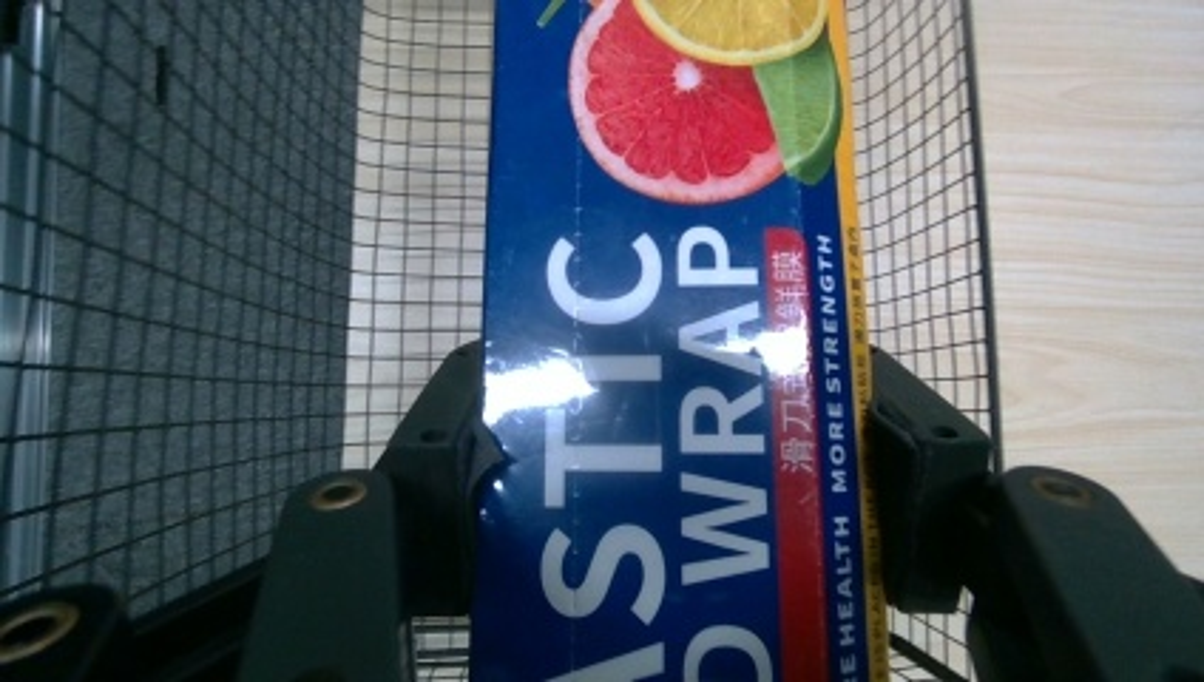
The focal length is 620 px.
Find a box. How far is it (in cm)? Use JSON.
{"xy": [680, 547], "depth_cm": 7.5}
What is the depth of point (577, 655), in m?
0.073
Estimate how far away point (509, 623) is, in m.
0.074
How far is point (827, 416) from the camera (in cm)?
7.9
